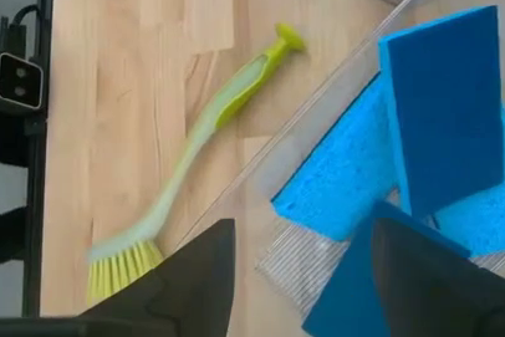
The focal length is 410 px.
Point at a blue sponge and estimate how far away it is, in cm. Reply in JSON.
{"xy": [438, 56], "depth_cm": 20.1}
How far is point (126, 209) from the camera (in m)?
0.35
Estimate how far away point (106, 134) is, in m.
0.36
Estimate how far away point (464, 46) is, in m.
0.20
